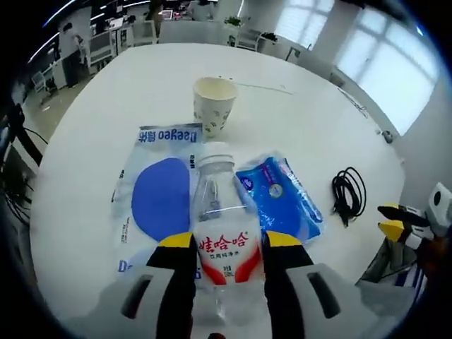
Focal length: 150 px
Looking through the camera, the blue packet seen at (279, 194) is about 195 mm away.
The width of the paper cup seen at (213, 102) is 54 mm.
The distance between the lens and the paper cup seen at (213, 102) is 176 mm.
